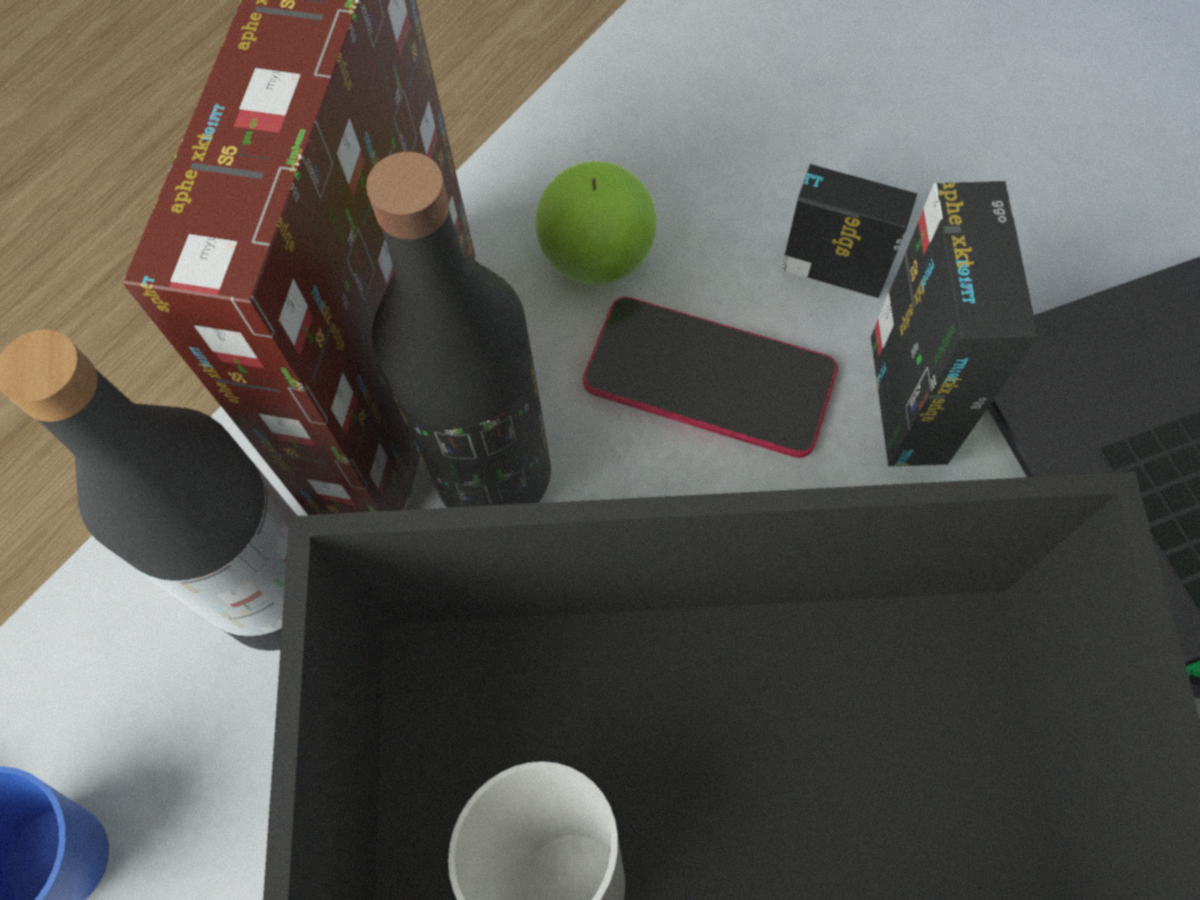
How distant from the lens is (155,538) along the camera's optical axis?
0.484m

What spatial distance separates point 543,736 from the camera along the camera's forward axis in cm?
63.6

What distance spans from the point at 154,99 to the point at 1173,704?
189.5 centimetres

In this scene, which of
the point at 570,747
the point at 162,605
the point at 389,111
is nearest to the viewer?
the point at 389,111

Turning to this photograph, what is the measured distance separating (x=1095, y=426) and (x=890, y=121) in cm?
27.5

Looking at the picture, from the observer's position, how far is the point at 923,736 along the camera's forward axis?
0.631m

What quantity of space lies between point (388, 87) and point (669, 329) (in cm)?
26.8

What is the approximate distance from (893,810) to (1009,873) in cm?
6.9

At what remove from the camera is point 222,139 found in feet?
1.486

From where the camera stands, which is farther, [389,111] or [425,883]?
[425,883]

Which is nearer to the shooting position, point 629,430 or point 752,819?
point 752,819

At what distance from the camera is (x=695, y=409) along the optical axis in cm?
71.1

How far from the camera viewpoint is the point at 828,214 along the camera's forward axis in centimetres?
68.7

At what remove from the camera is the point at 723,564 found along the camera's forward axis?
584mm

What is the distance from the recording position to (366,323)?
561mm

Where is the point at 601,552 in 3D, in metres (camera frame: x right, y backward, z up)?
(0.001, -0.555, -0.052)

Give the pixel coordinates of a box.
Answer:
(847, 230)

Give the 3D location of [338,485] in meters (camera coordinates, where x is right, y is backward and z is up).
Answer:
(-0.146, -0.608, -0.020)
